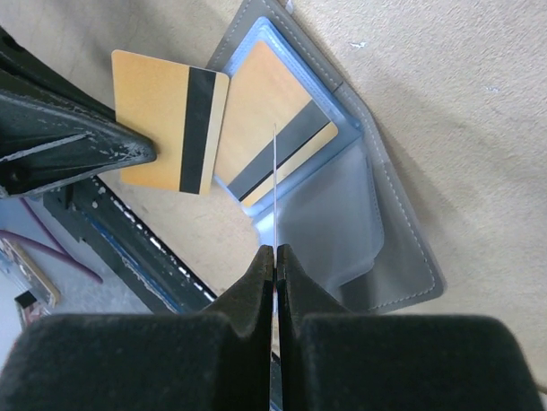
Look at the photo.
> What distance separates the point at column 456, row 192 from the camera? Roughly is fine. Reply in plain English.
The point at column 456, row 192 appears at a camera distance of 15 centimetres.
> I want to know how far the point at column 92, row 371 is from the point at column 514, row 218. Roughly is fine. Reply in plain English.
The point at column 92, row 371 and the point at column 514, row 218 are 16 centimetres apart.
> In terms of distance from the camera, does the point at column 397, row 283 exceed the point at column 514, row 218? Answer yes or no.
Yes.
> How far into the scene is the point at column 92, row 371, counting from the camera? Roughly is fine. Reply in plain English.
Along the camera's viewing axis, the point at column 92, row 371 is 3 centimetres out.
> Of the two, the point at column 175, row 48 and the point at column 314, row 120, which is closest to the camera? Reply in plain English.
Of the two, the point at column 175, row 48 and the point at column 314, row 120, the one nearest the camera is the point at column 314, row 120.
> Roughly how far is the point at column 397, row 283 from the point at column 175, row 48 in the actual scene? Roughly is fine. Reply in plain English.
The 3D distance between the point at column 397, row 283 and the point at column 175, row 48 comes to 18 centimetres.
